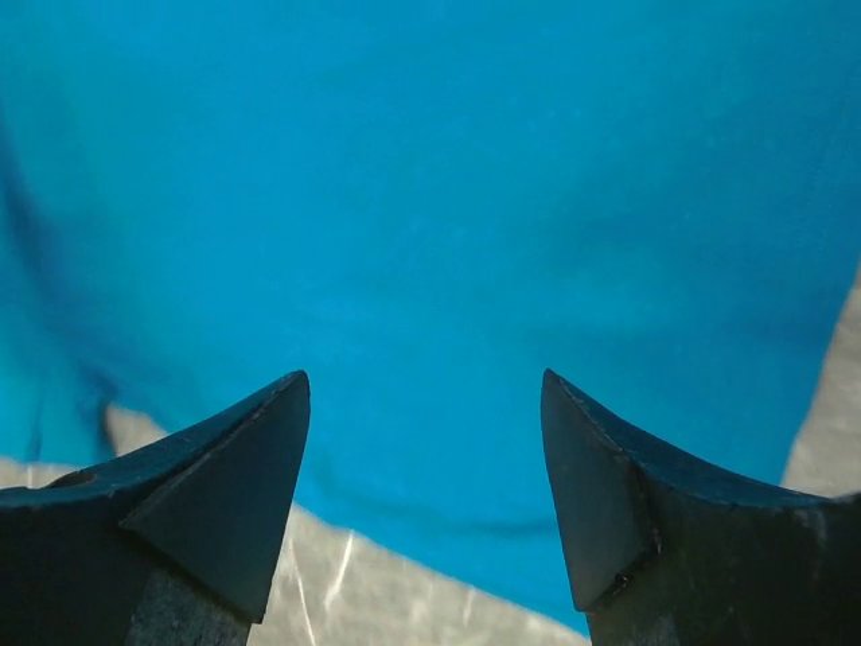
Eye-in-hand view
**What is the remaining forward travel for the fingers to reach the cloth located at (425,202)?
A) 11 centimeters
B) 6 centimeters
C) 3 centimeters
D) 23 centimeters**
A)

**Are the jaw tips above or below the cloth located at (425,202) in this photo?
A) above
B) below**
B)

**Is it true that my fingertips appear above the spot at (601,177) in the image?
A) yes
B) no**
B)

